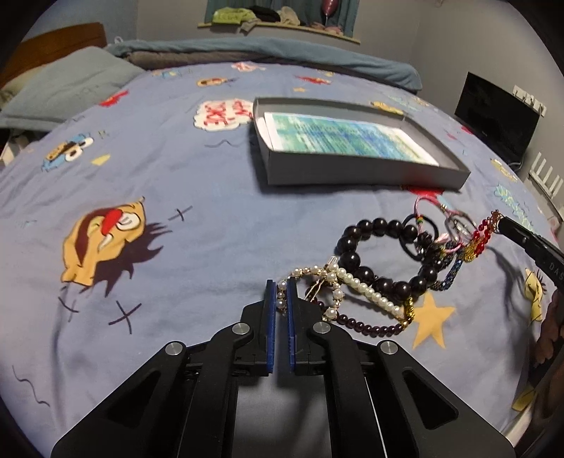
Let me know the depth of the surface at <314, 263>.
144 mm.
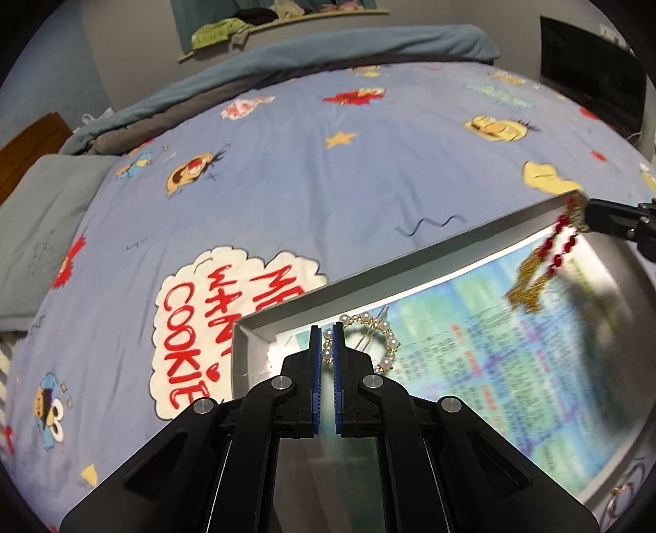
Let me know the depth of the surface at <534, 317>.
123 mm.
